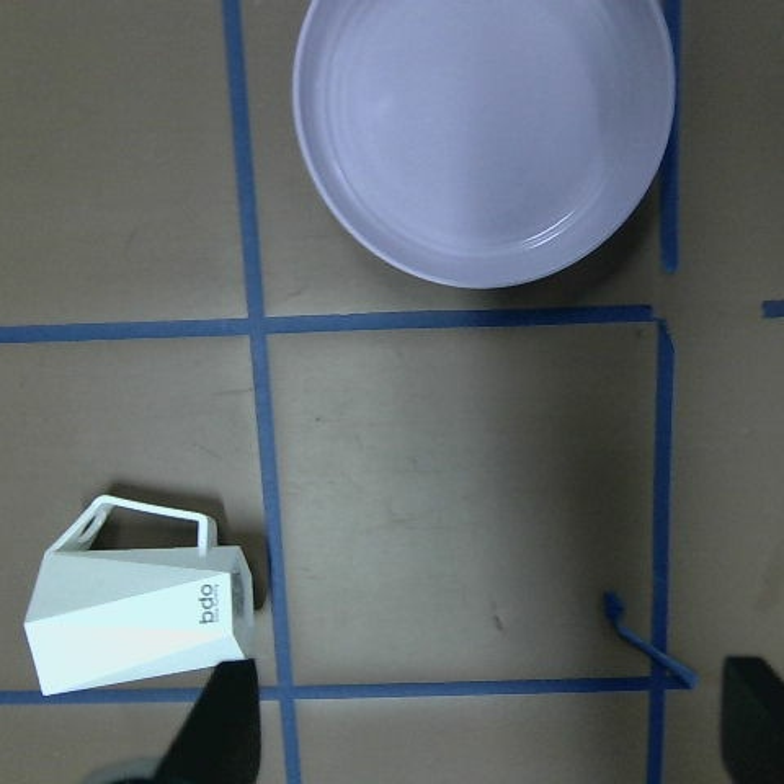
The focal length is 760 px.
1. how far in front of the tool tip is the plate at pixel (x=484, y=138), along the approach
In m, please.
0.275
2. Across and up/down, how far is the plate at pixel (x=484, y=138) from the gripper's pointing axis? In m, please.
0.014 to the right, 0.171 up
